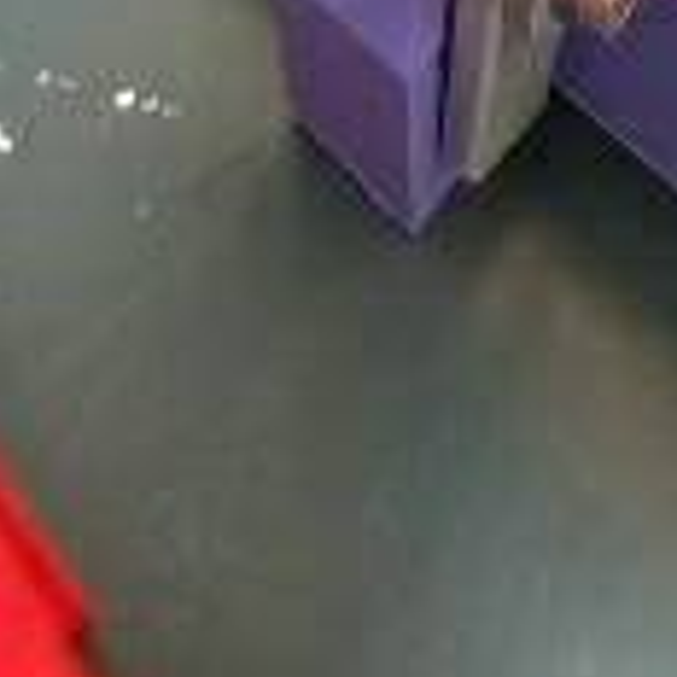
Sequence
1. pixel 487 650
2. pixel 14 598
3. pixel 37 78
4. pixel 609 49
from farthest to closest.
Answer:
pixel 37 78, pixel 609 49, pixel 487 650, pixel 14 598

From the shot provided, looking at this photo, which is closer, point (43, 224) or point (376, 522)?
point (376, 522)

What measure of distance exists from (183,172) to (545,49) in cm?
6.3

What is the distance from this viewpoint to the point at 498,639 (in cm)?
12.4

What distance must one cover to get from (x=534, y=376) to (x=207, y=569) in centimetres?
5.2

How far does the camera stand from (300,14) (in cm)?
14.1

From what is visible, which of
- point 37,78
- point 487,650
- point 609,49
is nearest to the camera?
point 487,650

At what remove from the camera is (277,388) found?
141 mm

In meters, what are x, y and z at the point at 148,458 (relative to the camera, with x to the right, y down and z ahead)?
(-0.028, 0.013, 0.138)

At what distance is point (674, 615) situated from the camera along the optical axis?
123 millimetres

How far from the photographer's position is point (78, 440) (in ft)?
0.459

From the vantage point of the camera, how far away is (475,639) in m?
0.124

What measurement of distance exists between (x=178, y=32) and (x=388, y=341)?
65 millimetres

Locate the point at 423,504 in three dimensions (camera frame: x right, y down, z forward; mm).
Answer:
(12, 17, 132)

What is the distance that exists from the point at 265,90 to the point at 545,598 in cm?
8.2

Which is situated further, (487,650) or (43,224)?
(43,224)

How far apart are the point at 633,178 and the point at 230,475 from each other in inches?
2.94

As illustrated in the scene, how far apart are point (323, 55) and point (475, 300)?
0.124 feet

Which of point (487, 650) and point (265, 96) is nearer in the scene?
point (487, 650)

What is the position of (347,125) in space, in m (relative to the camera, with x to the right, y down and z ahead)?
(0.001, -0.026, 0.148)

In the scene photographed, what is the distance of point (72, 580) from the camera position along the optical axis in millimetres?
132

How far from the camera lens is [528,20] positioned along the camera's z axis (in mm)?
119

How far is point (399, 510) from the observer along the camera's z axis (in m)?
0.132
